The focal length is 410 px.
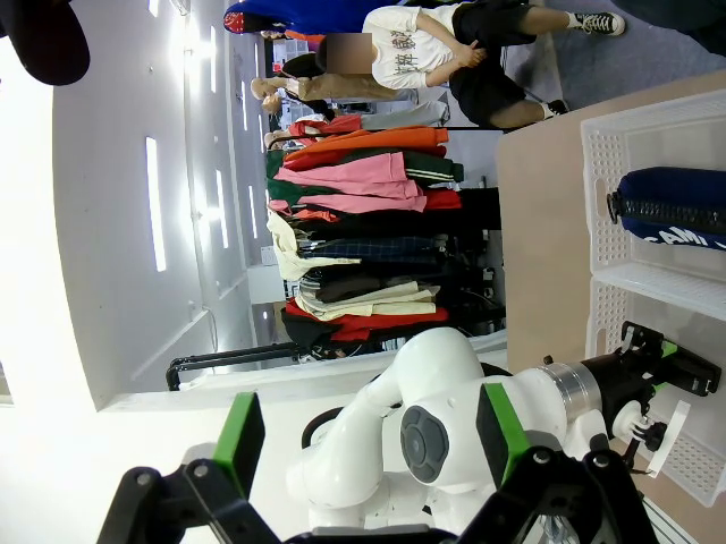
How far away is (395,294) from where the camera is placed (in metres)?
1.989

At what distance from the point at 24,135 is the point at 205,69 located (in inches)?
140.65

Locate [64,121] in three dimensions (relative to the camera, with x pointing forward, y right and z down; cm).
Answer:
(169.2, -163.1, -84.2)

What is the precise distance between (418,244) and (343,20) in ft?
4.897

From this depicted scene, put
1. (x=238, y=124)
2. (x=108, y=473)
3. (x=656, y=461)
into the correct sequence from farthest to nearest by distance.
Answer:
(x=238, y=124) → (x=108, y=473) → (x=656, y=461)

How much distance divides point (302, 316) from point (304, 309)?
61 mm

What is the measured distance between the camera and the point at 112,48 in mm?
2194

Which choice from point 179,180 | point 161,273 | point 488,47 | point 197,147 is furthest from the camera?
point 197,147

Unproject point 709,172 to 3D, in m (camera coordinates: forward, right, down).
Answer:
(0.321, 0.373, -0.112)

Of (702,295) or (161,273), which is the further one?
(161,273)

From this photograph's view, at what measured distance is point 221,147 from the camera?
5.291 meters

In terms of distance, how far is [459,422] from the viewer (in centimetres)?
30.0

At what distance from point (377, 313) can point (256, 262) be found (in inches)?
179.53

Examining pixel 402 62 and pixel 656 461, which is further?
pixel 402 62

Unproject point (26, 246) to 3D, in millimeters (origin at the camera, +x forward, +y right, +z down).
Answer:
(1604, -1742, -157)

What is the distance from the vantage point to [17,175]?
154.8 cm

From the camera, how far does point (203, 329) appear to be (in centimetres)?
385.0

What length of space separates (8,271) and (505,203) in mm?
2320

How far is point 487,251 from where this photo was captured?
3.109 metres

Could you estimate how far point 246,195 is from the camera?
596.6 cm

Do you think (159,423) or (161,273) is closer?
(159,423)

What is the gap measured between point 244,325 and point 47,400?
12.243 feet

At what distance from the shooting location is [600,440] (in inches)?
12.10
